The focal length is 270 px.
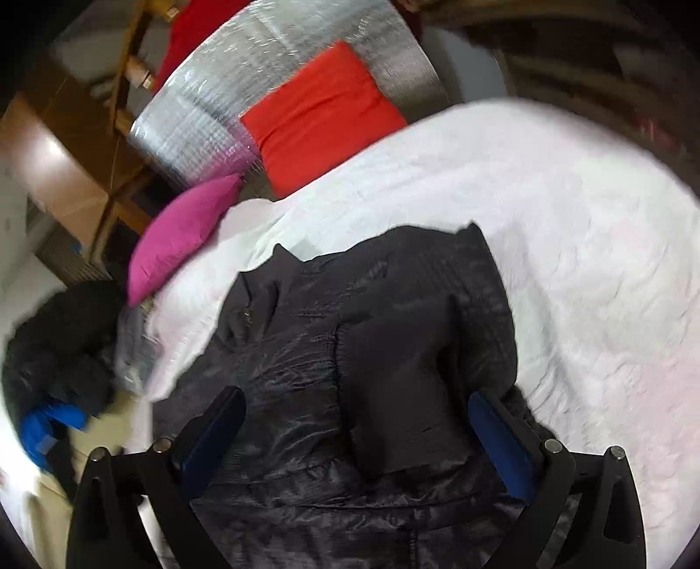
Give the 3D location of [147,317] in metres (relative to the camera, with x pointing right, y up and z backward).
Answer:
(-0.617, -0.027, -0.629)

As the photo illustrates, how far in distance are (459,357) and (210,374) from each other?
31.4cm

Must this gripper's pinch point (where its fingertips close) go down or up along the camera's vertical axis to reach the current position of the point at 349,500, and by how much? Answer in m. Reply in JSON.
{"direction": "down", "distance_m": 0.084}

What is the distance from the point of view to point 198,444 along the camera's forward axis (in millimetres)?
66

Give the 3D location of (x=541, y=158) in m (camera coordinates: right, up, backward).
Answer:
(0.228, 0.183, -0.231)

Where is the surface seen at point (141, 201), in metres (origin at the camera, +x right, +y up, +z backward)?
(-0.772, 0.388, -0.691)

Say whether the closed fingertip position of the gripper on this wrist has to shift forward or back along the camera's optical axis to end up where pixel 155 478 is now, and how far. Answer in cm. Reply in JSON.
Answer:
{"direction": "back", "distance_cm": 8.3}

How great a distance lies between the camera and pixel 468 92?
23.62 inches

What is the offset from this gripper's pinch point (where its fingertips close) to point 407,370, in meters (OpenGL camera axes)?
(0.029, 0.001, -0.020)

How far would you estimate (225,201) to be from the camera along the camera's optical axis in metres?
0.625

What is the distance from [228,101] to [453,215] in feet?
2.691

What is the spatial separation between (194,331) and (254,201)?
1.177ft

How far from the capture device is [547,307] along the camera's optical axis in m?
0.158

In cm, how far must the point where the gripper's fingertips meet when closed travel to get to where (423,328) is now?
5.6

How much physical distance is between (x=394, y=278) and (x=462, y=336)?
0.075 meters

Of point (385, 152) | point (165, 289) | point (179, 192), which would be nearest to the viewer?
point (385, 152)

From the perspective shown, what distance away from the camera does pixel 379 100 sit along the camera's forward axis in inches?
20.84

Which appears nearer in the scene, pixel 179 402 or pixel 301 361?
pixel 301 361

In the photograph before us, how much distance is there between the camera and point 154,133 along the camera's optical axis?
1.946 feet

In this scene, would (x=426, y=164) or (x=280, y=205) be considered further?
(x=280, y=205)

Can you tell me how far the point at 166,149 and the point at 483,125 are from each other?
38.98 inches

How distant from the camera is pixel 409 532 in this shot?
0.369ft

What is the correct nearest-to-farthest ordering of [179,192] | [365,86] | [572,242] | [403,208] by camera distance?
[572,242] < [403,208] < [365,86] < [179,192]

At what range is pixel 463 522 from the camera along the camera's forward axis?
0.102 meters

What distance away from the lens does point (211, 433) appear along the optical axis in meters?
0.075

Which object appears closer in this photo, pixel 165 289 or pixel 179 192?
pixel 165 289

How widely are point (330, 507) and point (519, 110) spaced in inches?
23.75
